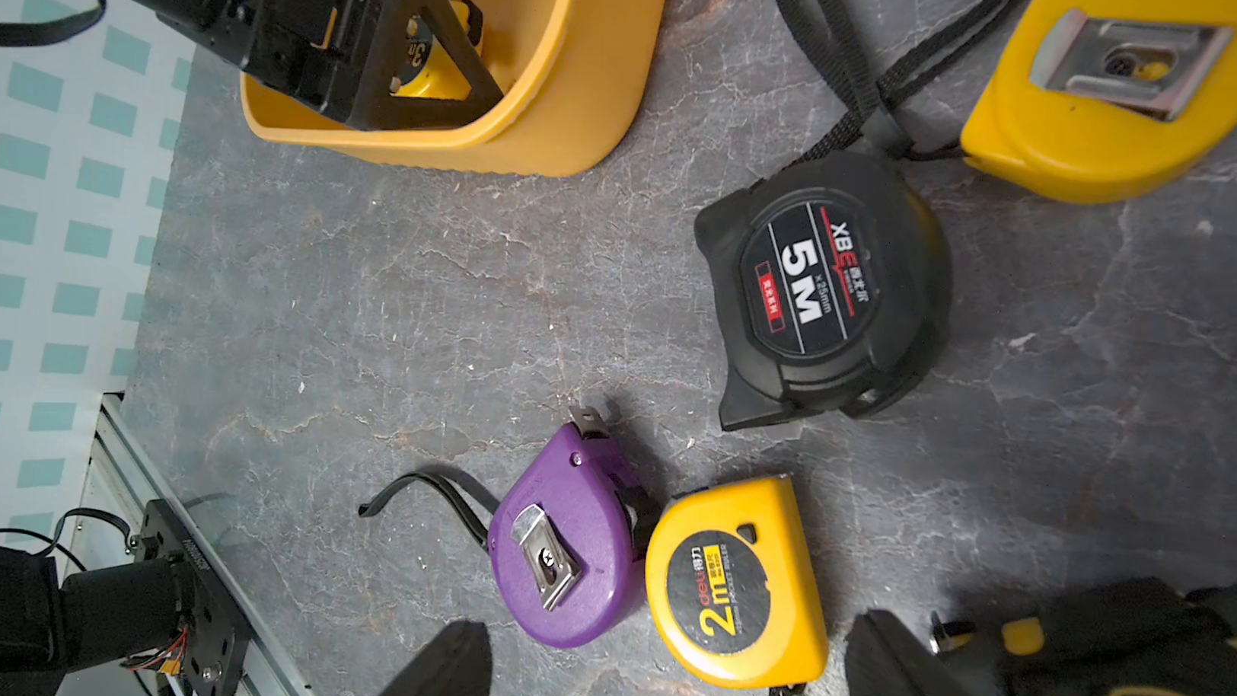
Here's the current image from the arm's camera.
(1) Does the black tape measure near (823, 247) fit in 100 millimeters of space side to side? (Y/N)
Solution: Y
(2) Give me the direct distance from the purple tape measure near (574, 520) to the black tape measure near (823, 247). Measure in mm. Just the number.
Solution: 127
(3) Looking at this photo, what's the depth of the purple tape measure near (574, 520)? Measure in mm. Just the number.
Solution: 193
